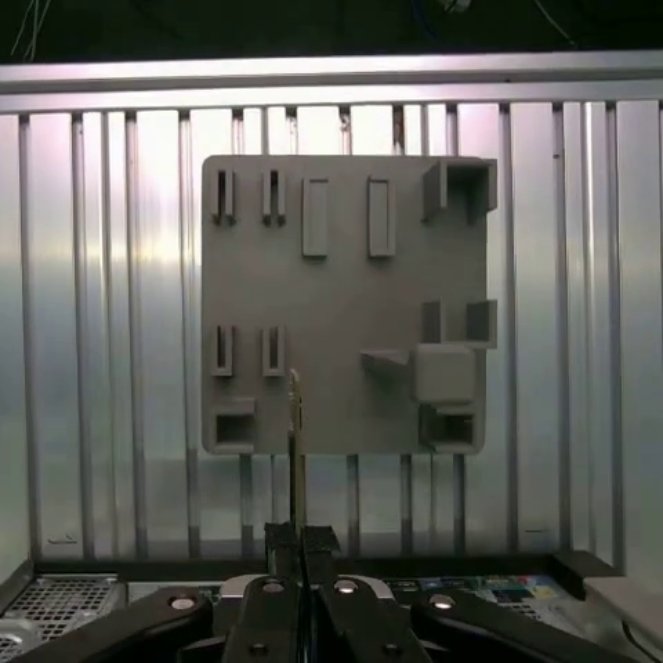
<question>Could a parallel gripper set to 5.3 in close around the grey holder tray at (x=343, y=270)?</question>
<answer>no</answer>
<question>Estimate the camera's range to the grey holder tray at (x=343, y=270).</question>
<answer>0.397 m</answer>
